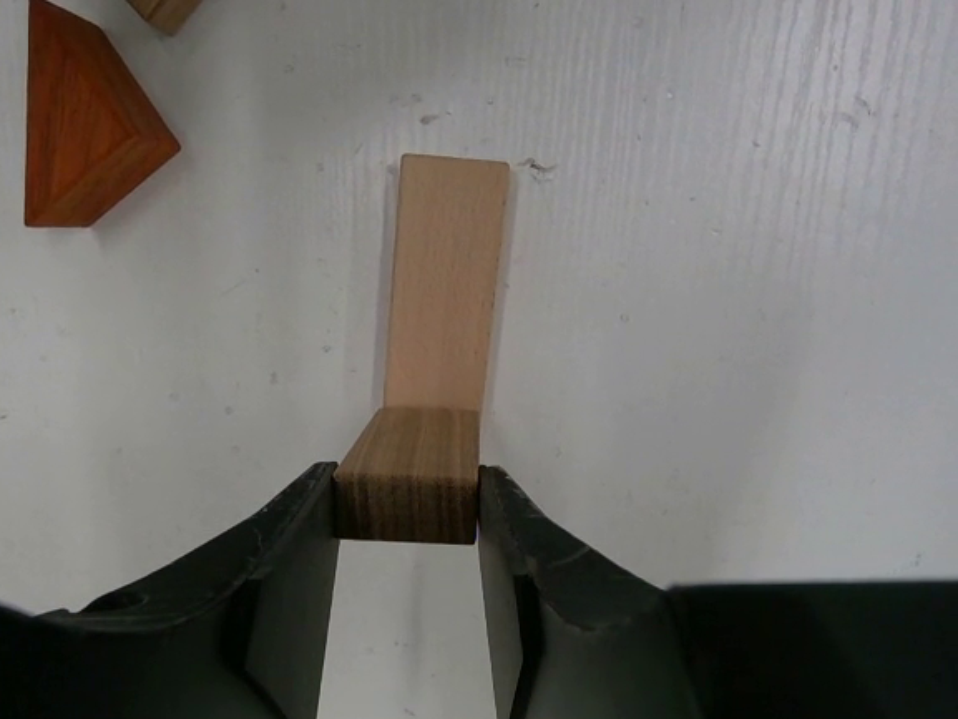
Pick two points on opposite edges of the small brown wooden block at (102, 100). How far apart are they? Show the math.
Physical size ~ 5.1 cm
Edge pixels: (100, 216), (104, 35)
Size in pixels = sqrt((104 - 100)**2 + (216 - 35)**2) = 181 px
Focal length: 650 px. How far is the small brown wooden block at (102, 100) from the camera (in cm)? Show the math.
Distance from the camera = focal length * physical size / size in pixels = 650 * 5.1 / 181 = 18.3 cm
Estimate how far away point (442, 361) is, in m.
0.189
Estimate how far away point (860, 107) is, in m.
0.172
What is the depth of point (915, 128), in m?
0.172
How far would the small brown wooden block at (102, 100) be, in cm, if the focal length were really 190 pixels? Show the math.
Distance from the camera = focal length * physical size / size in pixels = 190 * 5.1 / 181 = 5.4 cm
